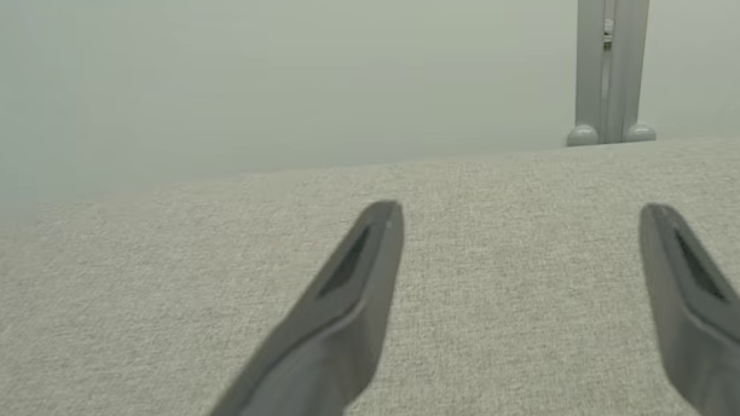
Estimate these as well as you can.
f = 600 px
Input: What's the z-distance of point column 127, row 138 from the camera?
a: 19 centimeters
b: 76 centimeters
c: 38 centimeters
d: 153 centimeters
Output: b
Input: What is the depth value of point column 689, row 19?
a: 28 centimeters
b: 130 centimeters
c: 60 centimeters
d: 283 centimeters
Output: c
Input: Find the depth of point column 547, row 379.
a: 15 centimeters
b: 22 centimeters
Output: b
Input: ok so point column 445, row 191 and point column 387, row 27, which one is further away from the camera in this shot
a: point column 445, row 191
b: point column 387, row 27
Output: b
Input: I need to know which of point column 235, row 1 and point column 339, row 358 is farther from the camera.
a: point column 339, row 358
b: point column 235, row 1
Output: b
Input: Using depth, how far is point column 235, row 1 from point column 387, row 27?
a: 16 centimeters
b: 26 centimeters
Output: a
